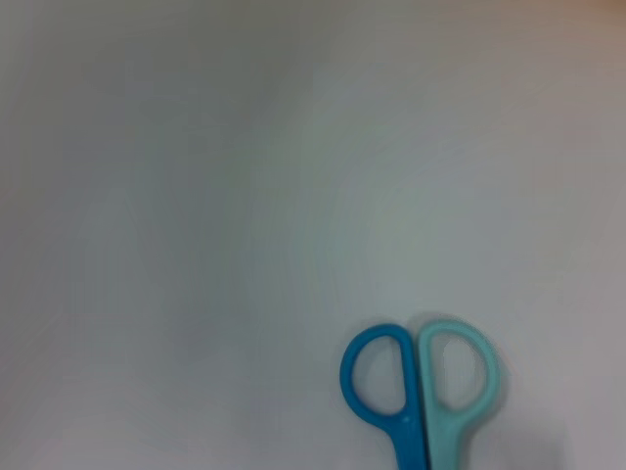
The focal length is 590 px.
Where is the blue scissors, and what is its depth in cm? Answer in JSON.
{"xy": [426, 431], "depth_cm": 19.8}
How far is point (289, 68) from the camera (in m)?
0.231
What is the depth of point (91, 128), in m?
0.238
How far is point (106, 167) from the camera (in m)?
0.235
